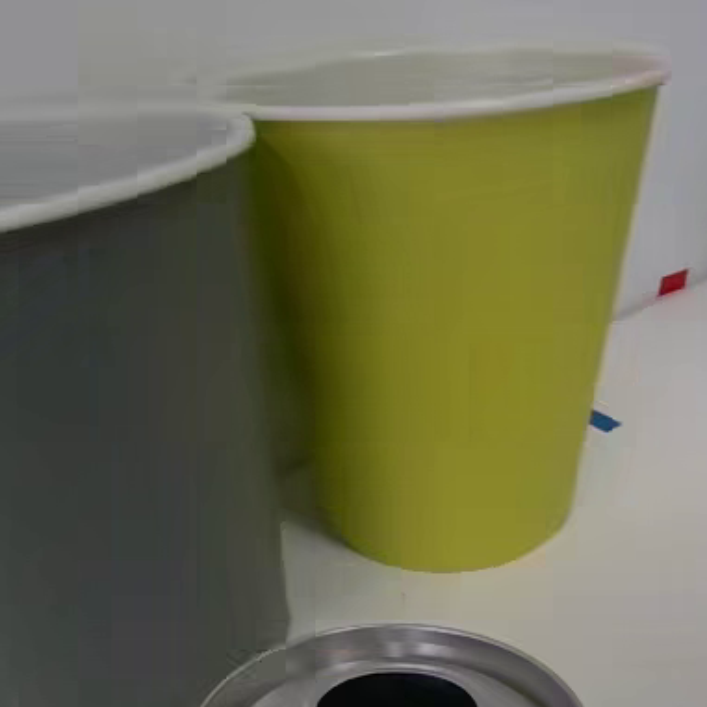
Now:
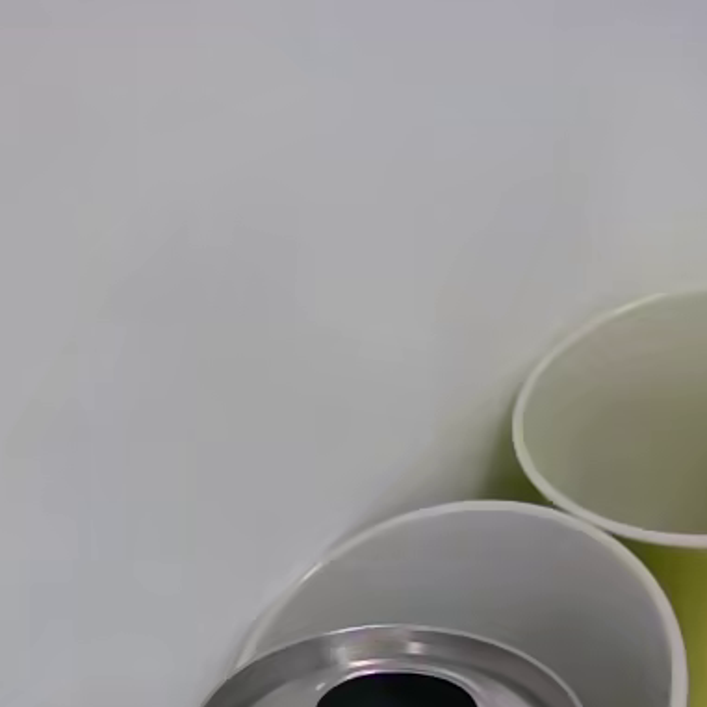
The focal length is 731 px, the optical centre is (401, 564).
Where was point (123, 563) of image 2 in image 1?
out of view
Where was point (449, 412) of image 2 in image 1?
[157, 50]
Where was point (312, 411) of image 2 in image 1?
out of view
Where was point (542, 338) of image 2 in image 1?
[305, 44]
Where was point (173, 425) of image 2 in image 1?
out of view
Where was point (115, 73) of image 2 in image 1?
out of view
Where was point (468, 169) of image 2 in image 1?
out of view
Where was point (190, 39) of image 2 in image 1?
out of view
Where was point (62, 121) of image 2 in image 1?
out of view
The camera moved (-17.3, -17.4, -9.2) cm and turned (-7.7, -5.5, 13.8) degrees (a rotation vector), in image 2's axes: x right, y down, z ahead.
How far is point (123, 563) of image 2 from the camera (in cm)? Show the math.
In image 1: out of view, so can't triangulate
Estimated depth: about 31.8 cm
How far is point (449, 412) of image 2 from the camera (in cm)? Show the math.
In image 1: (157, 50)
Lens distortion: small
Without the rotation = (157, 50) rotated by (7.7, 5.5, -13.8) degrees = (77, -15)
Shift in y = -15 - 412 = -427 px
Pixels from centre = -15 - 564 = -579 px
Depth = (focal length * move down - pixels from centre * move ahead) / shift = (731 * (-17.4) - (-579) * (-9.2)) / (-427) = (-12719.4 - 5326.8) / (-427) = -18046.2 / (-427) = 42.3 cm
